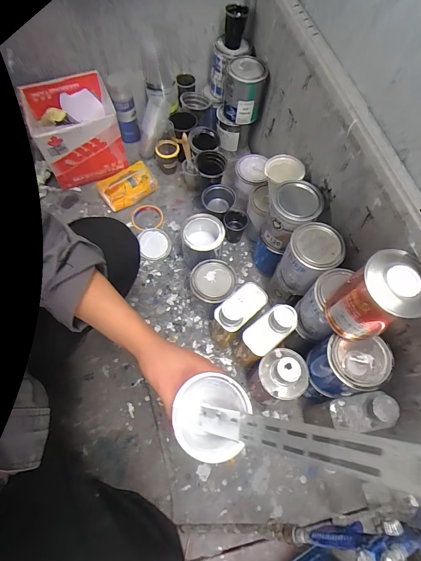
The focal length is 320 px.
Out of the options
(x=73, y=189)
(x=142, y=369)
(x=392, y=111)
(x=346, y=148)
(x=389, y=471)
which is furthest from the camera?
(x=73, y=189)

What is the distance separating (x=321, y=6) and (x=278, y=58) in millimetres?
179

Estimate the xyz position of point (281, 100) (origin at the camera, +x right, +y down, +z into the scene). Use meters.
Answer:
(0.186, -0.472, 0.839)

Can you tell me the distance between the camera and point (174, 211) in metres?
0.993

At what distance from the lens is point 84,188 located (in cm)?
100.7

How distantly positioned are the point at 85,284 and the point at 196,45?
898 mm

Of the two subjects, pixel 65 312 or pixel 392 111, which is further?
pixel 392 111

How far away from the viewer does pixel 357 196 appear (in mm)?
599

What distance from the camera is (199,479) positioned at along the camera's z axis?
0.686 m

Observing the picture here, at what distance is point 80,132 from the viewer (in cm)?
90.1

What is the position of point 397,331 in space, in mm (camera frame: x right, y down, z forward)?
(321, 87, 551)

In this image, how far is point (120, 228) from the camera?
24.35 inches

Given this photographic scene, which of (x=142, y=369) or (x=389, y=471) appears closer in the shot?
(x=389, y=471)

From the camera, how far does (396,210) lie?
1.506 ft

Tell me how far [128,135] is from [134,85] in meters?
0.154

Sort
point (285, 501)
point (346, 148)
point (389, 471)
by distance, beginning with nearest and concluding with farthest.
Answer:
point (389, 471) < point (346, 148) < point (285, 501)

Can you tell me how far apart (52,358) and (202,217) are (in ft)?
1.659

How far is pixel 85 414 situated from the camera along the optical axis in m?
0.735

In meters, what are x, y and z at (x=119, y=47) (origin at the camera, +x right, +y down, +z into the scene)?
(-0.268, -0.683, 0.938)

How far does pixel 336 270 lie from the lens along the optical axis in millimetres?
615

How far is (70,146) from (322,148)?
2.215 feet

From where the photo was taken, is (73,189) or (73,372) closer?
(73,372)
